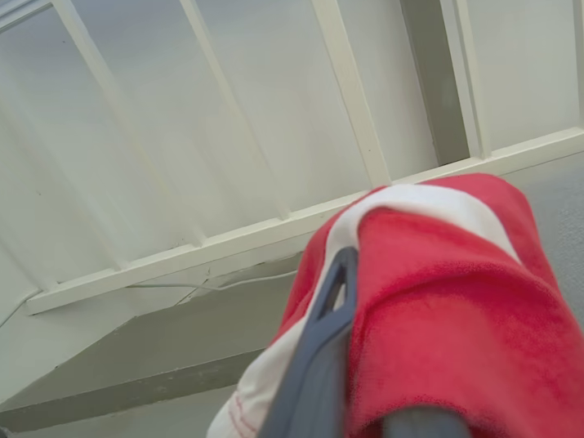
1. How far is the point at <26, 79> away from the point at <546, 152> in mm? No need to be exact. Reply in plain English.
~1086 mm
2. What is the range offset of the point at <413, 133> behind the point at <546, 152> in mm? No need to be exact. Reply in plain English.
Approximately 272 mm.
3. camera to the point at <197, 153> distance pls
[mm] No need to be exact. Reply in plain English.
Depth: 1034 mm.
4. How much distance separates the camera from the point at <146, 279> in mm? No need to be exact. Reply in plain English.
About 903 mm.
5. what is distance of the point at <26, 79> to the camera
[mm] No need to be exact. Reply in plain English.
943 mm, roughly.
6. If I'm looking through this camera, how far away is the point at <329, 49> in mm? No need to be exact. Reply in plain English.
Estimated at 655 mm.
